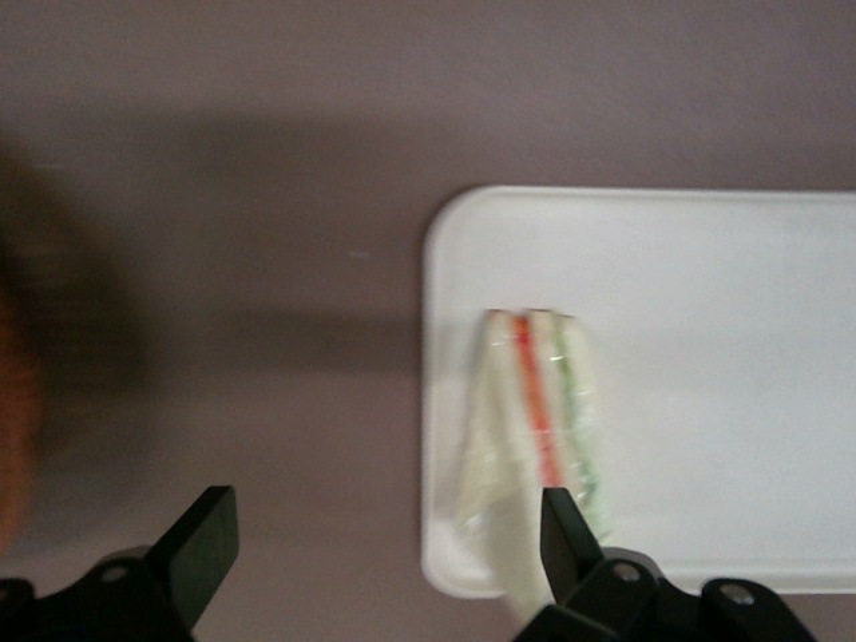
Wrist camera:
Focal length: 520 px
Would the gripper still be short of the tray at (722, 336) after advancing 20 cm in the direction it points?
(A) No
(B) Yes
A
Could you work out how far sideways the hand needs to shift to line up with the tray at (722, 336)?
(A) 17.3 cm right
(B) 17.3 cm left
A
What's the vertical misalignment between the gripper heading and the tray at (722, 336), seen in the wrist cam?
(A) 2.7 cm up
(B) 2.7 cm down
A
